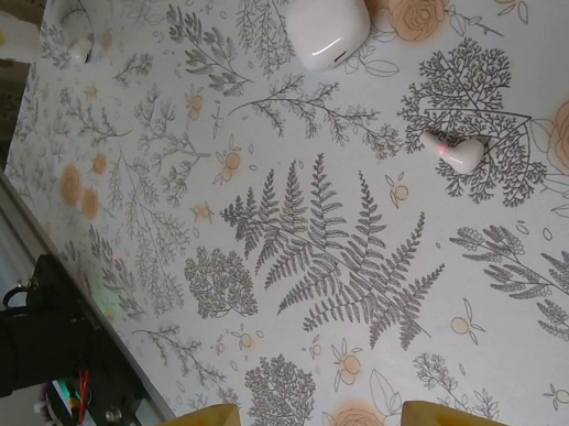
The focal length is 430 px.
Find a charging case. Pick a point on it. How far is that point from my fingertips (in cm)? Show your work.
Where the fingertips would meet: pixel (321, 422), depth ≈ 9.3 cm
Charging case: pixel (328, 26), depth ≈ 22.4 cm
Forward = object depth - fingertip depth = 22.4 - 9.3 = 13.1 cm
Right of the fingertips ≈ 0.5 cm
Down from the fingertips ≈ -15.7 cm
Straight-line distance = sqrt(forward^2 + right^2 + down^2) = sqrt(13.1^2 + 0.5^2 + (-15.7)^2) = 20.5 cm
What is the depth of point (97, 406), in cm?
38.2
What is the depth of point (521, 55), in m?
0.191
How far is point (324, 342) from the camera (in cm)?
25.6
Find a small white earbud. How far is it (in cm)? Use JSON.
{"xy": [464, 156], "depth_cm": 19.7}
